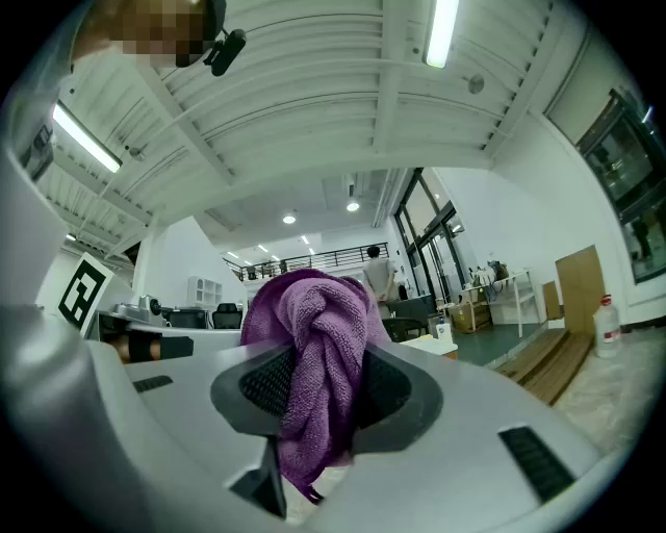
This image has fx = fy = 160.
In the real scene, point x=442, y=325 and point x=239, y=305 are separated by 5.6 m, point to point.
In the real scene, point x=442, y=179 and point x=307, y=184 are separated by 4.2 m, point to point.
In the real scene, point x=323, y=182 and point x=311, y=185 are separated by 0.4 m, point to point.
